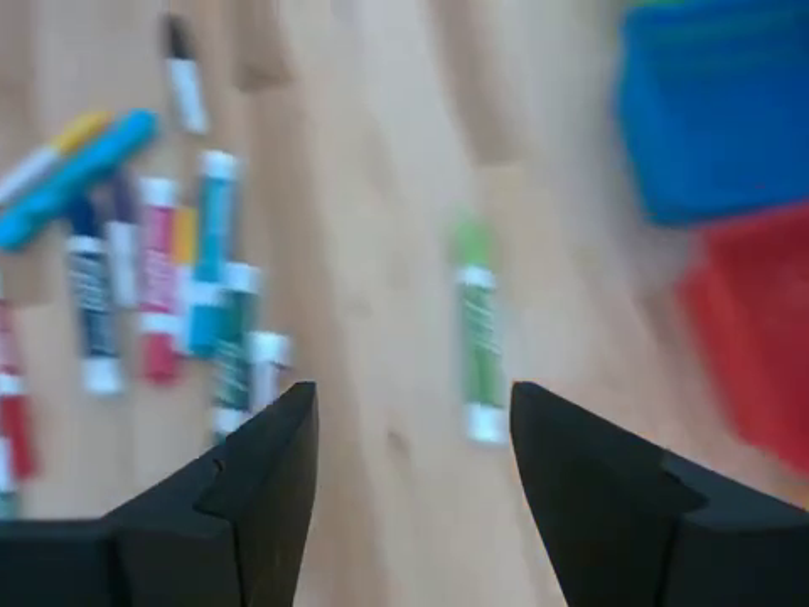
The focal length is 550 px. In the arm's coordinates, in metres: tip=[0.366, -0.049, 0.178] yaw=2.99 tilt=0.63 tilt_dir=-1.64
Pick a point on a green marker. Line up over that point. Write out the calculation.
Green marker: at (482, 361)
Spot straight below the gripper: (403, 435)
Gap right in the picture ≈ 0.045 m
Gap up in the picture ≈ 0.039 m
Picture right, in the arm's axes = (cos(yaw), sin(yaw)) = (cos(2.99), sin(2.99)) = (-0.989, 0.151)
Picture up, in the arm's axes = (-sin(yaw), cos(yaw)) = (-0.151, -0.989)
Move = gap right * picture right + gap up * picture up = 0.045 * (-0.989, 0.151) + 0.039 * (-0.151, -0.989) = (-0.050, -0.032) m
Goal = tip + move = (0.366, -0.049) + (-0.050, -0.032) = (0.316, -0.081) m
Length of the move = sqrt((-0.050)^2 + (-0.032)^2) = 0.059 m
Lined up before moving (within 0.02 m)? 0.059 >= 0.02, so no
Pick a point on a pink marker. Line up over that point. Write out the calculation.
Pink marker: at (155, 188)
Spot straight below the gripper: (403, 435)
Gap right in the picture ≈ -0.143 m
Gap up in the picture ≈ 0.140 m
Picture right, in the arm's axes = (cos(yaw), sin(yaw)) = (cos(2.99), sin(2.99)) = (-0.989, 0.151)
Picture up, in the arm's axes = (-sin(yaw), cos(yaw)) = (-0.151, -0.989)
Move = gap right * picture right + gap up * picture up = -0.143 * (-0.989, 0.151) + 0.140 * (-0.151, -0.989) = (0.120, -0.160) m
Goal = tip + move = (0.366, -0.049) + (0.120, -0.160) = (0.486, -0.209) m
Length of the move = sqrt(0.120^2 + (-0.160)^2) = 0.200 m
Lined up before moving (within 0.02 m)? 0.200 >= 0.02, so no
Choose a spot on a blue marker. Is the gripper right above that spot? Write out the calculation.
Blue marker: at (93, 162)
Spot straight below the gripper: (403, 435)
Gap right in the picture ≈ -0.184 m
Gap up in the picture ≈ 0.159 m
Picture right, in the arm's axes = (cos(yaw), sin(yaw)) = (cos(2.99), sin(2.99)) = (-0.989, 0.151)
Picture up, in the arm's axes = (-sin(yaw), cos(yaw)) = (-0.151, -0.989)
Move = gap right * picture right + gap up * picture up = -0.184 * (-0.989, 0.151) + 0.159 * (-0.151, -0.989) = (0.158, -0.185) m
Goal = tip + move = (0.366, -0.049) + (0.158, -0.185) = (0.524, -0.234) m
Length of the move = sqrt(0.158^2 + (-0.185)^2) = 0.243 m
Lined up (within 0.02 m)? 0.243 >= 0.02, so no
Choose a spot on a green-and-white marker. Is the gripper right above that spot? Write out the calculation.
Green-and-white marker: at (243, 275)
Spot straight below the gripper: (403, 435)
Gap right in the picture ≈ -0.087 m
Gap up in the picture ≈ 0.086 m
Picture right, in the arm's axes = (cos(yaw), sin(yaw)) = (cos(2.99), sin(2.99)) = (-0.989, 0.151)
Picture up, in the arm's axes = (-sin(yaw), cos(yaw)) = (-0.151, -0.989)
Move = gap right * picture right + gap up * picture up = -0.087 * (-0.989, 0.151) + 0.086 * (-0.151, -0.989) = (0.073, -0.098) m
Goal = tip + move = (0.366, -0.049) + (0.073, -0.098) = (0.439, -0.147) m
Length of the move = sqrt(0.073^2 + (-0.098)^2) = 0.122 m
Lined up (within 0.02 m)? 0.122 >= 0.02, so no
